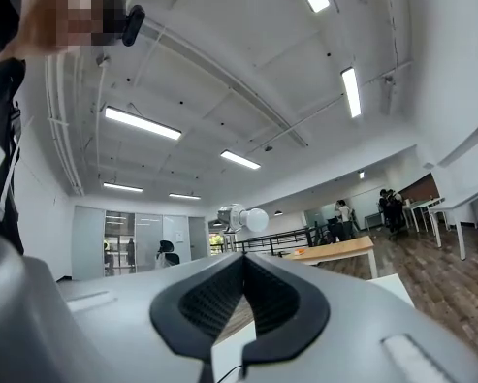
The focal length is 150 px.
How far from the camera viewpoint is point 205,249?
5885 millimetres

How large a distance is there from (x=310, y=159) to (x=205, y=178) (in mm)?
4031

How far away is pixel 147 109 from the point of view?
7.831ft

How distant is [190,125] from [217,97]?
981 millimetres

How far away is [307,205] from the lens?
510.0 centimetres

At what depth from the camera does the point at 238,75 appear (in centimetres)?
190.8

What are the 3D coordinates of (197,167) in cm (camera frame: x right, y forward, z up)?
(-146.3, 495.7, 83.9)

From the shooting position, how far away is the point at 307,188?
152.13 inches

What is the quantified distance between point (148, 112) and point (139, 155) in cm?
184.5

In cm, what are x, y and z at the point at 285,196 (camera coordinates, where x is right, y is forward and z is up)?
(142.3, 432.9, -15.7)

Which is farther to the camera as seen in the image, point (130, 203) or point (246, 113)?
point (130, 203)

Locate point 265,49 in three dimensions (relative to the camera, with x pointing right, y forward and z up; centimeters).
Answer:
(35.5, 152.3, 203.6)

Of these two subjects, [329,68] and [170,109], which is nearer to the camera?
[329,68]

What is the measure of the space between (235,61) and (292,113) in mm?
1650

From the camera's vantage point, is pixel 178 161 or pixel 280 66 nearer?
pixel 280 66

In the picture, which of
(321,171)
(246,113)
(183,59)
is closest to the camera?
(183,59)

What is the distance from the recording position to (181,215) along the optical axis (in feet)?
19.939

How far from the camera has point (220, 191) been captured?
6.498 m

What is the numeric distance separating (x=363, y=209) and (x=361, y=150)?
247.4cm

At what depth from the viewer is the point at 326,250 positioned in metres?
1.694

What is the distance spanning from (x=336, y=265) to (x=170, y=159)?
5.441 meters

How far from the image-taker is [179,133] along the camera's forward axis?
218.3 centimetres

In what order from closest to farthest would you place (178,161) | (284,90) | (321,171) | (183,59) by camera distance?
(183,59) → (284,90) → (321,171) → (178,161)
